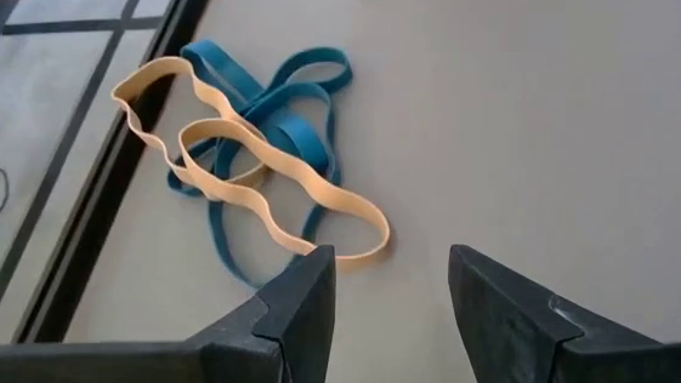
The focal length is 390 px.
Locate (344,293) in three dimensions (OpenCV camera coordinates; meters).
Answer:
(0.002, 0.060, 0.231)

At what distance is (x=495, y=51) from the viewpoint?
10.48 inches

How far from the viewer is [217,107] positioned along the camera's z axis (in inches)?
11.60

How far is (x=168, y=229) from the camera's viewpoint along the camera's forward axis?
281 mm

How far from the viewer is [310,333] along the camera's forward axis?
0.074 m

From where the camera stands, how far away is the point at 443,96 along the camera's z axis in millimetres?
264

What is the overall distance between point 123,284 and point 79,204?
7.0 centimetres

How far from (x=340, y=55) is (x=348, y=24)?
41mm

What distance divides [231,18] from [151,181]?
6.32 inches

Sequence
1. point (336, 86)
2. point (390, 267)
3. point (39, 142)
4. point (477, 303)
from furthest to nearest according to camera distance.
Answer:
1. point (39, 142)
2. point (336, 86)
3. point (390, 267)
4. point (477, 303)

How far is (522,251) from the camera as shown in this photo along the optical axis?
8.36 inches

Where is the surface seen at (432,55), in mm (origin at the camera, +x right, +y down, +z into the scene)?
(66, -98, 279)

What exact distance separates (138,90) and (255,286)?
0.193 metres

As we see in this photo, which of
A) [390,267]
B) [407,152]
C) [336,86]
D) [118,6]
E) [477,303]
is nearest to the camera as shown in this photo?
[477,303]

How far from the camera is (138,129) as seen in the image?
0.295 m

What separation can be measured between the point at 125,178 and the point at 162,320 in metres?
0.117

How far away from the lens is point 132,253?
28.2 cm

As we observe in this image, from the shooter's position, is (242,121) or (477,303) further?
(242,121)

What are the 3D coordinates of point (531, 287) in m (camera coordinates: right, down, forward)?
(0.038, 0.019, 0.076)

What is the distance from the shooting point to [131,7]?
1.894 meters

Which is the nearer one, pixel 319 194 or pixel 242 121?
pixel 319 194

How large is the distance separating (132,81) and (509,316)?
330 mm
